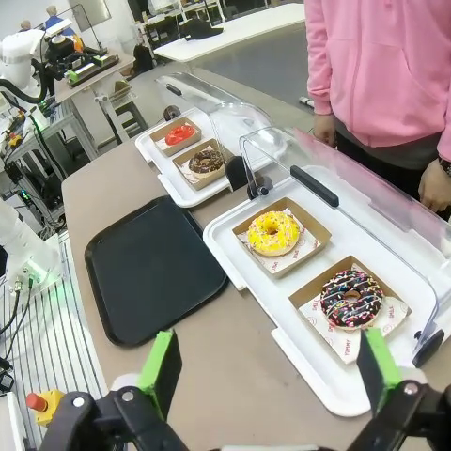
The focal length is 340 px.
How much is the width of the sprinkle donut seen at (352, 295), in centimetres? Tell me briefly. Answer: Maybe 9.1cm.
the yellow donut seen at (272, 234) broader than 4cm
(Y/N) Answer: Y
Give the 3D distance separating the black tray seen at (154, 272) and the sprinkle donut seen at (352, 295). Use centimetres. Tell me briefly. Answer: That's roughly 39.0cm.
